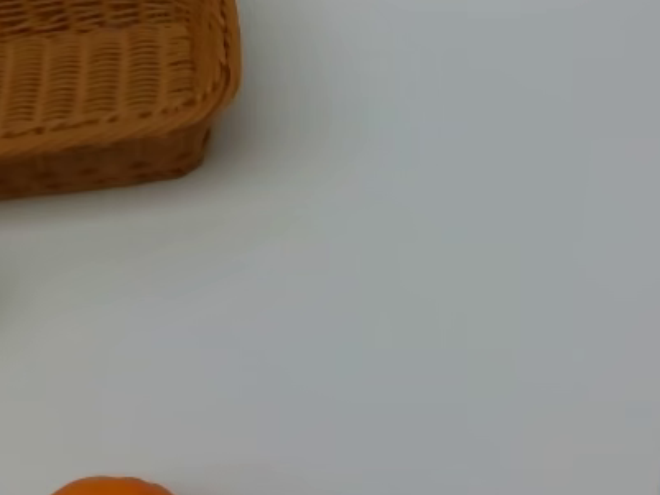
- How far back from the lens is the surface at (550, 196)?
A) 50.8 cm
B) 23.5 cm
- A) 50.8 cm
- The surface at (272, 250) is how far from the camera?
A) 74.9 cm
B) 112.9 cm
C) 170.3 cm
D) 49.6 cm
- D) 49.6 cm
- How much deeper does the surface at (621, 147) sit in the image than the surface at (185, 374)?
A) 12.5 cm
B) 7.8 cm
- B) 7.8 cm
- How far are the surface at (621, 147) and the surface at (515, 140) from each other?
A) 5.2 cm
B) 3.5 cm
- A) 5.2 cm
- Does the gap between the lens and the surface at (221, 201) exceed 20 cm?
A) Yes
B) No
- A) Yes
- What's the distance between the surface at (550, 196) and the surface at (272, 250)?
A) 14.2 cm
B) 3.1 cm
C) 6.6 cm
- A) 14.2 cm
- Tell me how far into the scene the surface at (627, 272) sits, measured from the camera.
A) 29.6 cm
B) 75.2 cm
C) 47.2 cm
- C) 47.2 cm
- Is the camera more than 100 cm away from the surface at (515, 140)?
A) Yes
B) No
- B) No
